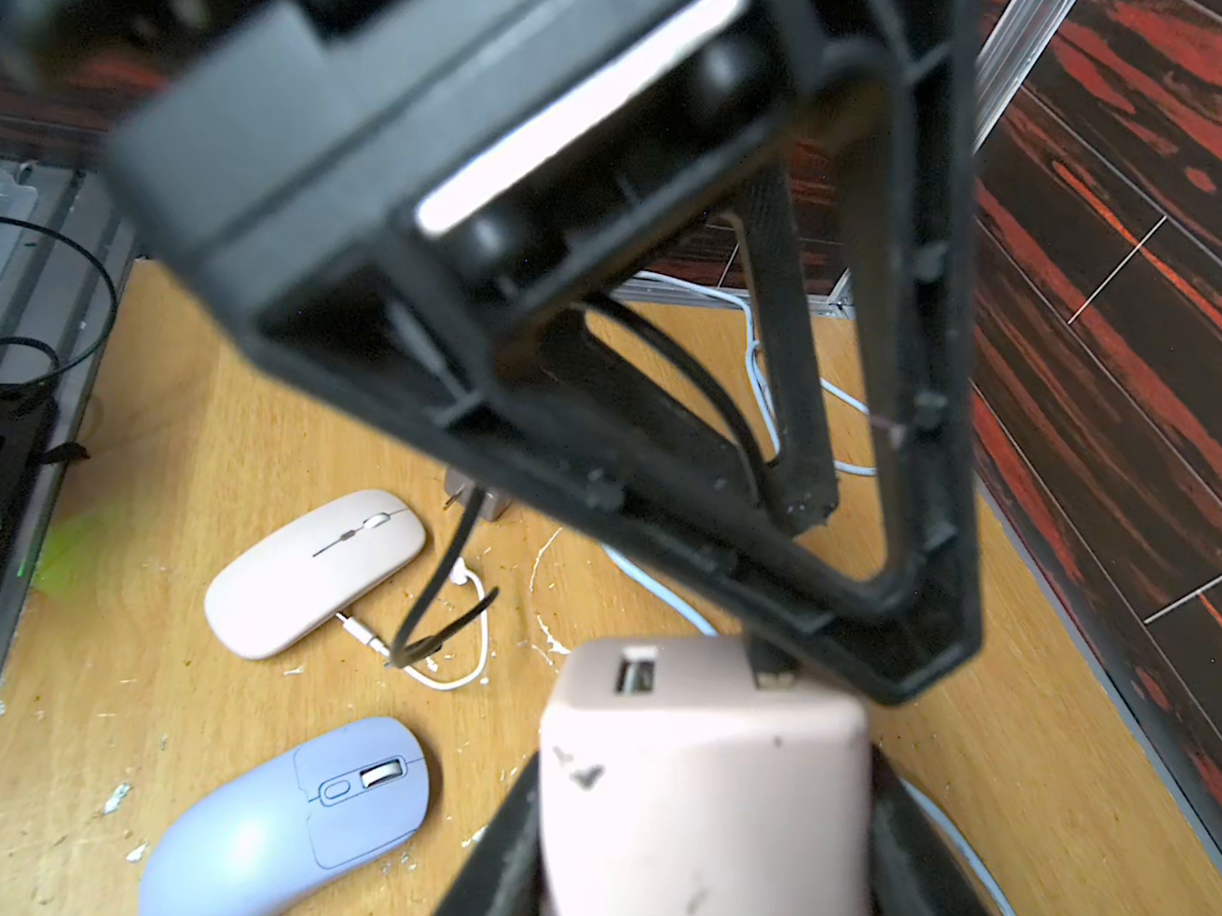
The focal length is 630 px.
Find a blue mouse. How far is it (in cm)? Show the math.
Pixel: (323, 808)
Edges: (243, 776), (315, 889)
Span in pixels = √((315 - 243)² + (889 - 776)²) = 134 px
Real span ≈ 5.5 cm
Distance = focal length × real span / span in pixels = 630 × 5.5 / 134 = 25.9 cm
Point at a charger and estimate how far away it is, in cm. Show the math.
Pixel: (703, 772)
Edges: (540, 815), (869, 812)
Span in pixels = √((869 - 540)² + (815 - 812)²) = 329 px
Real span ≈ 3.9 cm
Distance = focal length × real span / span in pixels = 630 × 3.9 / 329 = 7.5 cm
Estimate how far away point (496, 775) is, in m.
0.336
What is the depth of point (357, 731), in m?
0.307
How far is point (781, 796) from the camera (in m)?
0.072
